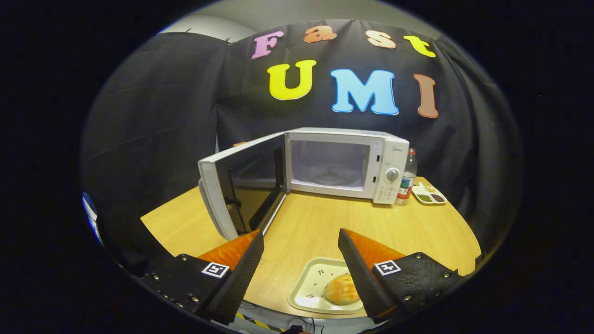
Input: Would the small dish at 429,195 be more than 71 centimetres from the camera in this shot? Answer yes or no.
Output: No.
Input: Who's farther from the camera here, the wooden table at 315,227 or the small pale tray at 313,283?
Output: The wooden table, by depth.
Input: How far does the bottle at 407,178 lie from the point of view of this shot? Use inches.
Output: Close to 15.9 inches.
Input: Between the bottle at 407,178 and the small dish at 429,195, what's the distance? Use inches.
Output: Looks like 7.9 inches.
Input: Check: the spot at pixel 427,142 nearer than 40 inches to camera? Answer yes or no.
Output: Yes.
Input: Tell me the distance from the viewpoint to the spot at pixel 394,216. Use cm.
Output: Around 38.4 centimetres.
